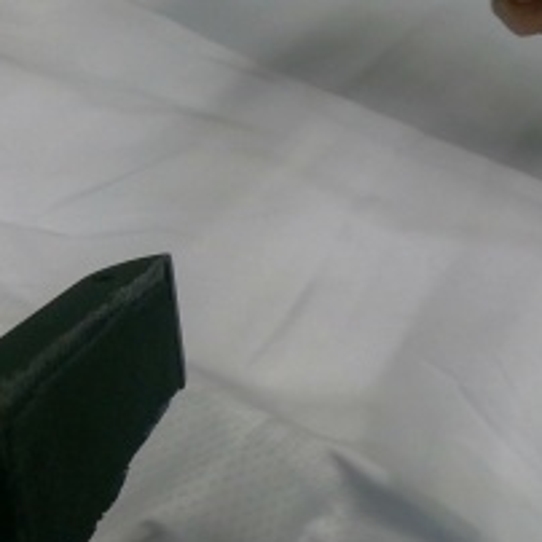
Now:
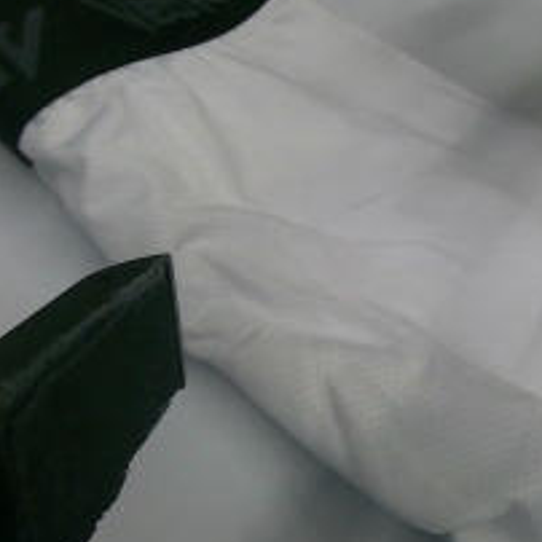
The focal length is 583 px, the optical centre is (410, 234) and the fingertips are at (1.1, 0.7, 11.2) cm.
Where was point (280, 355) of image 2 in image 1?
out of view
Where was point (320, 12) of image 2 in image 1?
out of view
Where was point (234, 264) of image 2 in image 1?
out of view
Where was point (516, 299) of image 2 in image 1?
[267, 281]
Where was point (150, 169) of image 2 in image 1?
out of view
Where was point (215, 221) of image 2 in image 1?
out of view
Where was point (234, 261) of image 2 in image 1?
out of view
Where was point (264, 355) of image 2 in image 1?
out of view
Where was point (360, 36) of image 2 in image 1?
[114, 4]
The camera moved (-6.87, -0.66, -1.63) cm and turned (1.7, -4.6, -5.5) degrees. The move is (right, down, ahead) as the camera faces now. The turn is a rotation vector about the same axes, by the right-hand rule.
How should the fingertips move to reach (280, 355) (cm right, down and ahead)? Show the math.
Same point in image 1: out of view, so can't triangulate
Depth ≈ 16.3 cm
Right of the camera = (x − centre x) × depth ÷ focal length = (280 − 410) × 16.3 ÷ 583 = -3.6 cm
Down from the camera = (y − centre y) × depth ÷ focal length = (355 − 234) × 16.3 ÷ 583 = 3.4 cm
Offset = (right, down, depth) − fingertips = (-3.6, 3.4, 16.3) − (1.1, 0.7, 11.2) = (-4.7, 2.7, 5.1) cm
Is that point where the fingertips would close? no
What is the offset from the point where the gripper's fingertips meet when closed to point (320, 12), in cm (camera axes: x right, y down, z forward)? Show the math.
Same point in image 1: out of view, so can't triangulate
Depth ≈ 27.4 cm
Right of the camera = (x − centre x) × depth ÷ focal length = (320 − 410) × 27.4 ÷ 583 = -4.2 cm
Down from the camera = (y − centre y) × depth ÷ focal length = (12 − 234) × 27.4 ÷ 583 = -10.4 cm
Offset = (right, down, depth) − fingertips = (-4.2, -10.4, 27.4) − (1.1, 0.7, 11.2) = (-5.3, -11.1, 16.2) cm
Is that point where the fingertips would close? no
